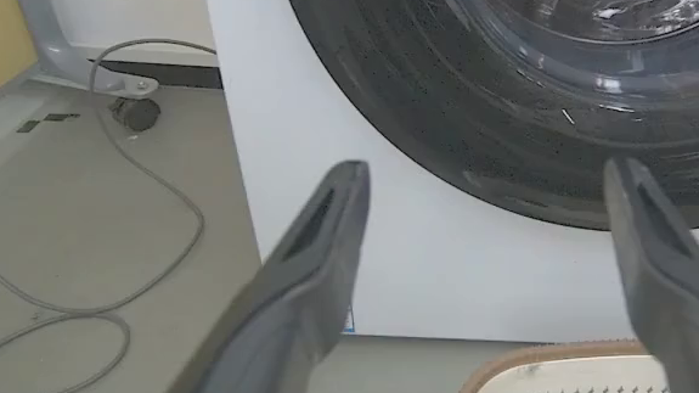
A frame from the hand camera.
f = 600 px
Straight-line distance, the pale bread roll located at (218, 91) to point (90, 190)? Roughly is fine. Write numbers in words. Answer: pale bread roll not found
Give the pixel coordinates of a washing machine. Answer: (456, 292)
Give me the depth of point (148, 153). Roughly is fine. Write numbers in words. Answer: ninety-eight centimetres
